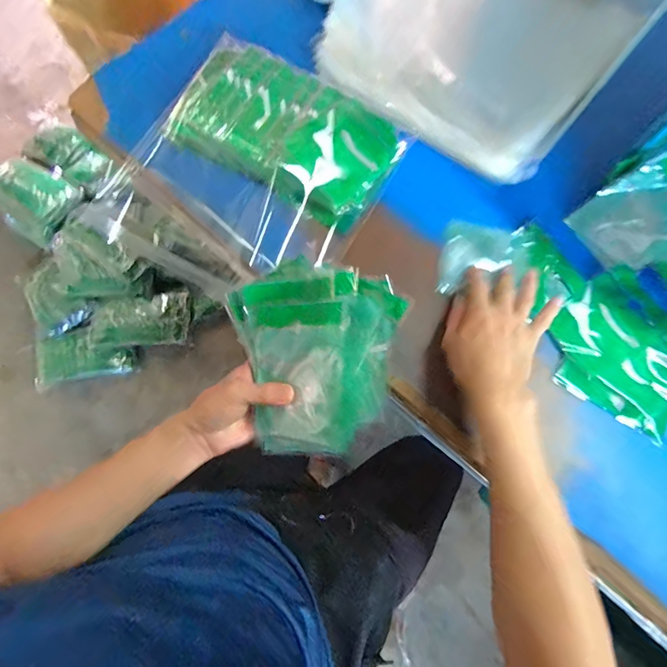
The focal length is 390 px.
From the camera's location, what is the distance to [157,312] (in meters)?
1.084

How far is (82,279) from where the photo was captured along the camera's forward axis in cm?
107.8

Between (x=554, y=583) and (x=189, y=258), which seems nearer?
(x=554, y=583)

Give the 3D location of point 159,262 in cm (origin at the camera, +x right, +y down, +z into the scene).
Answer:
(-47.6, -19.5, 106.6)

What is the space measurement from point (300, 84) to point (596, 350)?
47.5 cm

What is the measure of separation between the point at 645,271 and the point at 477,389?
29.9 cm

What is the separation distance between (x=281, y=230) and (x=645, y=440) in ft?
1.543

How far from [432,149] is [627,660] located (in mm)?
1348

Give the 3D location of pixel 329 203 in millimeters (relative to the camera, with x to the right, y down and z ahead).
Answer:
(-4, -150, 452)

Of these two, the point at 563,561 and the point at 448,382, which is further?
the point at 448,382

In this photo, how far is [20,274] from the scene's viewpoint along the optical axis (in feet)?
4.060

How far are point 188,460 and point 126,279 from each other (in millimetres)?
806

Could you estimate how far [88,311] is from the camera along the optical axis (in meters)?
1.126

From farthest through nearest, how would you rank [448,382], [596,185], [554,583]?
[596,185] > [448,382] > [554,583]

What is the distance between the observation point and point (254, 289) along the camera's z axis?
0.401 metres

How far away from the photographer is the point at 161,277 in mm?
1085

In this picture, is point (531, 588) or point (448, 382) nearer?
point (531, 588)

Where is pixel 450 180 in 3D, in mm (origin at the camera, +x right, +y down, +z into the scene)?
(155, -202, 515)

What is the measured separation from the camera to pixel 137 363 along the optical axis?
116.9 cm

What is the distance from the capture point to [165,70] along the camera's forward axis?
57.3 centimetres

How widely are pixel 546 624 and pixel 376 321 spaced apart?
0.915 ft

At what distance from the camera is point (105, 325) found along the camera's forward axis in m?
1.140

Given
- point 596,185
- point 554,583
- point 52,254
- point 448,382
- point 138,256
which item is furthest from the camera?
point 52,254
